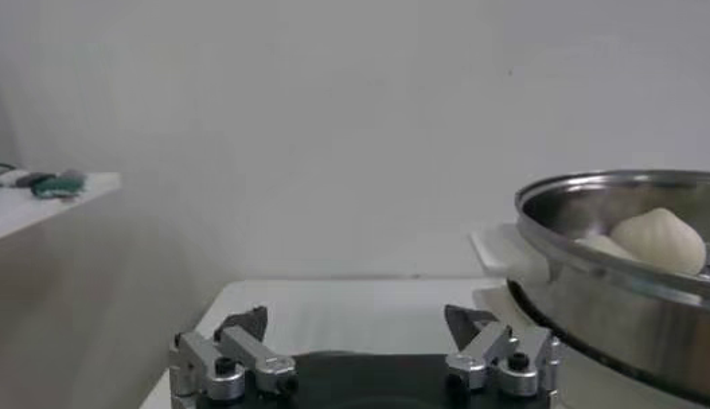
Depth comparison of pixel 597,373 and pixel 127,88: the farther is pixel 127,88.
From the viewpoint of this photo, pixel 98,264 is seventy-six centimetres away.
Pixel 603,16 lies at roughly sixty-two centimetres from the camera.
